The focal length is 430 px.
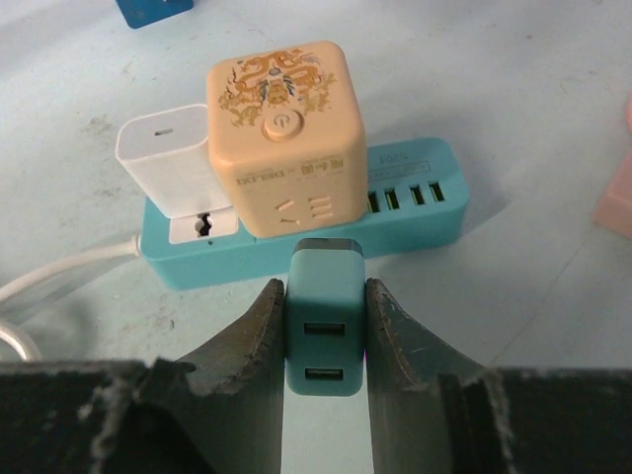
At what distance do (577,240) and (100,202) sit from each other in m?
0.270

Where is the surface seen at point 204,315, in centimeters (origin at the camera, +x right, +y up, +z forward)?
(-5.5, -3.9, 21.2)

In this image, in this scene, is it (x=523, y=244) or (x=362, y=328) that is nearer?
(x=362, y=328)

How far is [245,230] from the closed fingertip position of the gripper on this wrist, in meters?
0.064

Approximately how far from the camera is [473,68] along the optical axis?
0.292 m

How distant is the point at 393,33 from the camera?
325 mm

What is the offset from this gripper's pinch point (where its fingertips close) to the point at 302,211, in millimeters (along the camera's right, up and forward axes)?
(-9, 28, 26)

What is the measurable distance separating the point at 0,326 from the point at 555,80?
345 mm

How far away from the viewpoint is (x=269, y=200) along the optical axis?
0.544 ft

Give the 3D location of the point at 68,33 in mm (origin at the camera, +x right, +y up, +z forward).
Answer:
(-217, 179, 375)

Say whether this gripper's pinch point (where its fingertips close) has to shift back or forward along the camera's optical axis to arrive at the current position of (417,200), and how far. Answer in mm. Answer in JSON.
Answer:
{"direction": "forward", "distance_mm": 51}

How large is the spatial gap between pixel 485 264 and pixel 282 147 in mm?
123

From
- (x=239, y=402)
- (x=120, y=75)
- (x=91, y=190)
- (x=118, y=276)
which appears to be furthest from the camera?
(x=120, y=75)

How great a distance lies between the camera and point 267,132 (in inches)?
5.87

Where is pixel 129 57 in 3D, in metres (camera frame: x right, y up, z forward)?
(-0.150, 0.144, 0.344)

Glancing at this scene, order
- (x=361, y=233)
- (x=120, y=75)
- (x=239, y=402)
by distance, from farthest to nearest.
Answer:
(x=120, y=75), (x=361, y=233), (x=239, y=402)

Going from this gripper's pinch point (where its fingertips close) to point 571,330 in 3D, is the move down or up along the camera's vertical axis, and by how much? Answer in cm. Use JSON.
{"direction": "down", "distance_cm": 2.4}

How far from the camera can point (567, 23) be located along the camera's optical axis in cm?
30.9

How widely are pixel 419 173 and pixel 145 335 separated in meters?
0.156

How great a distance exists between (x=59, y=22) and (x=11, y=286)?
294 mm

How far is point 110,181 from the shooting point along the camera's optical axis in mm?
270

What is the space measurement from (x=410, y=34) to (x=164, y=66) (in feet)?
0.628

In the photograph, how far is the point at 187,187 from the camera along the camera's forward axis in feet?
0.623

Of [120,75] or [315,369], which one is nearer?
[315,369]

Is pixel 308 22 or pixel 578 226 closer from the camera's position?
pixel 578 226

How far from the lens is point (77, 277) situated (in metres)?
0.233

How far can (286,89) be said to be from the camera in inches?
6.26
